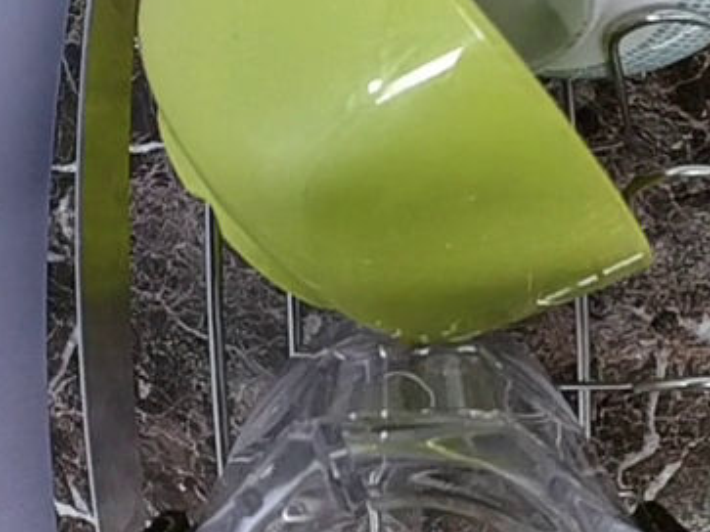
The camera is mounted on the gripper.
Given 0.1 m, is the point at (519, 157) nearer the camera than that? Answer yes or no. yes
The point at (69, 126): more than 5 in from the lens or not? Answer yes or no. yes
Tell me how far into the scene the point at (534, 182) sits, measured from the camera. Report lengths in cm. about 7.9 cm
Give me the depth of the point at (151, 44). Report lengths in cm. about 9.9 cm
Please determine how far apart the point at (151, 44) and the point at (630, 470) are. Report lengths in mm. about 170 mm
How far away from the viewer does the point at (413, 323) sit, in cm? about 10.4 cm
